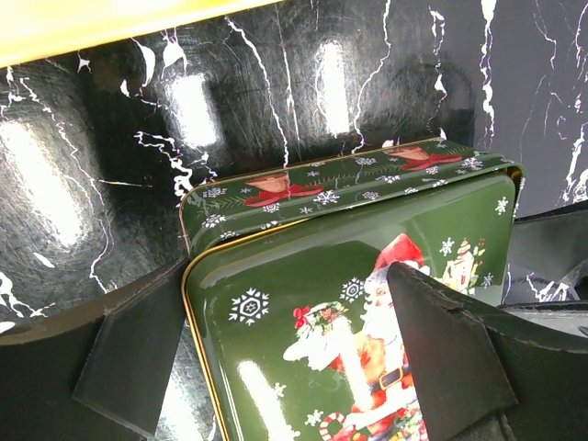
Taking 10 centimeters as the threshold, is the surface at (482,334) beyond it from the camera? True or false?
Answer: false
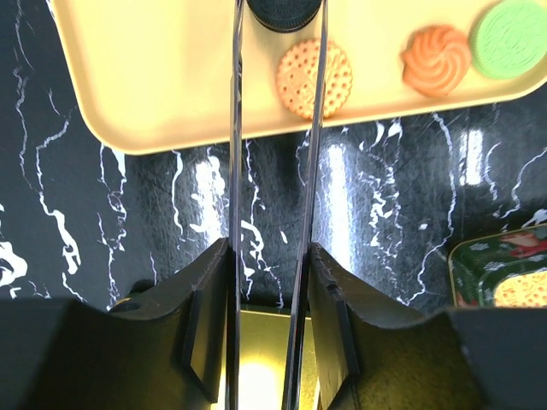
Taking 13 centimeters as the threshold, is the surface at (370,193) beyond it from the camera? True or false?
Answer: true
